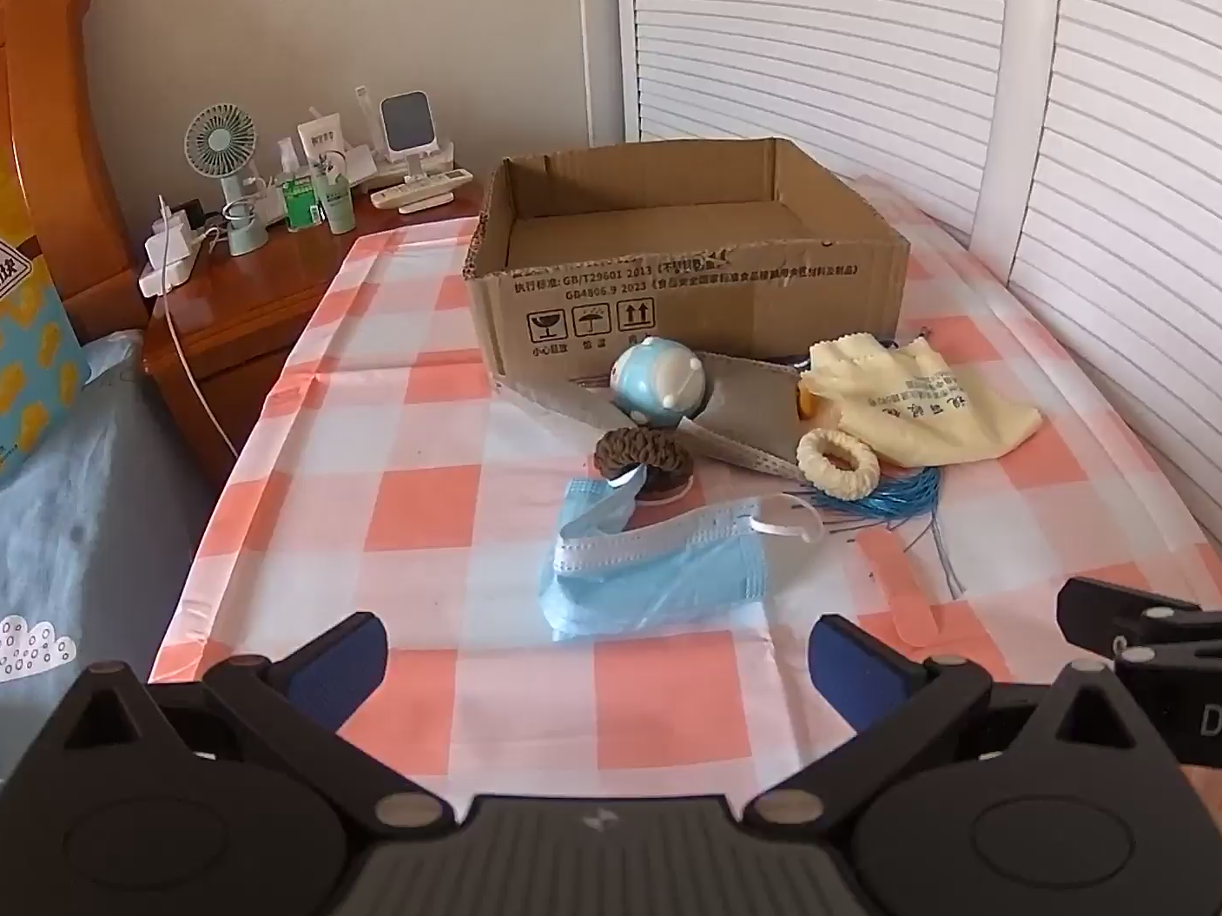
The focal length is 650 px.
Moving the yellow cloth at (921, 413) toward the brown scrunchie at (623, 449): is that a move to the left or to the right in this view?
=> left
one word, left or right: which side of the yellow cloth at (921, 413) is the blue-white ball toy on in the picture?
=> left
Looking through the camera, how would the cream scrunchie at (855, 484) have to move, left/right, up/down and forward/back, to end up at the blue face mask at (690, 566)?
=> left 8.2 cm, then down 2.9 cm, then back 4.2 cm
Based on the image, is the blue-white ball toy less than 6.7 cm across?
=> yep
